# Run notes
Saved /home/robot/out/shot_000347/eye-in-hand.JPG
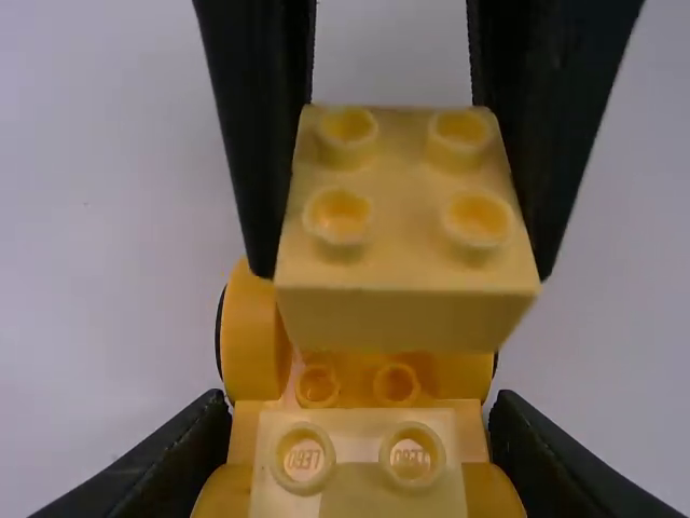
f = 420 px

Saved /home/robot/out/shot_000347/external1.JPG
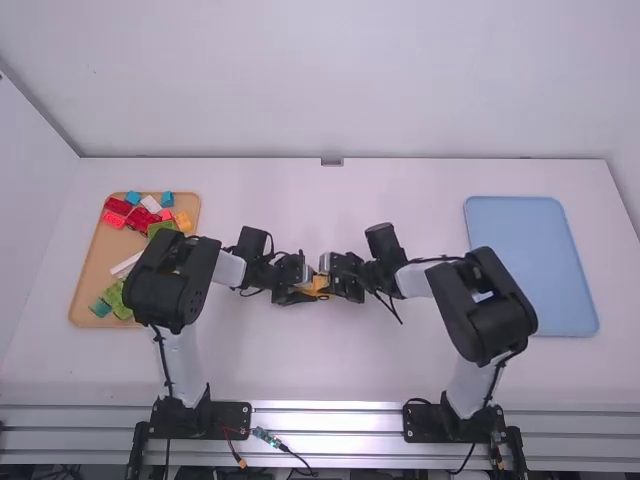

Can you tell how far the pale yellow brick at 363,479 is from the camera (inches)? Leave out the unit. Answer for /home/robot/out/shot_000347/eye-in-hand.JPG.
2.5

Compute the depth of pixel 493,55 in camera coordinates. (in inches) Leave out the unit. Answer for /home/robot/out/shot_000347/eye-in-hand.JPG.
3.0

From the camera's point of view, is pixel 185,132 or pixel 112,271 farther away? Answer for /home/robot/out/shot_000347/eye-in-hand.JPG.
pixel 185,132

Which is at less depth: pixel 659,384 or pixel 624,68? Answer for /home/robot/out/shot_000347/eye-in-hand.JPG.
pixel 659,384

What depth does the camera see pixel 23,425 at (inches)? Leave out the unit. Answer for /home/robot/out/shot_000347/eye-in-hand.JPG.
4.3

